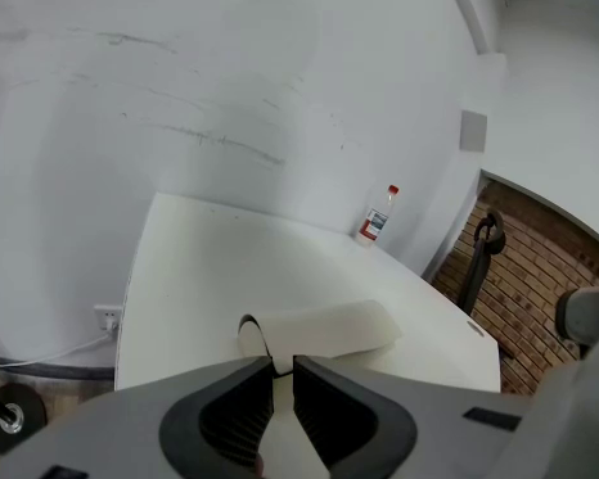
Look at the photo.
How far off is the point at 424,351 from whoever took this picture in cm? Digits only. -> 24.5
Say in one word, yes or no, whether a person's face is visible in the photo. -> No
From where the camera is, is the point at 379,267 the more distant one compared to the point at 198,254? -> yep
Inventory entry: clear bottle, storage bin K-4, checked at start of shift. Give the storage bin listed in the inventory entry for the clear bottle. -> The storage bin listed for the clear bottle is K-4.
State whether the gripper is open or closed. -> The gripper is open, with a gap between its two black fingers.
Is it the point at 305,96 or the small bottle near 381,216 that's farther from the camera? -> small bottle near 381,216
What's the 3D distance the small bottle near 381,216 to the point at 134,348 in cm? Digits only. -> 68.1
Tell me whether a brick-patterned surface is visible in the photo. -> Yes, a brick-patterned surface is visible on the right side.
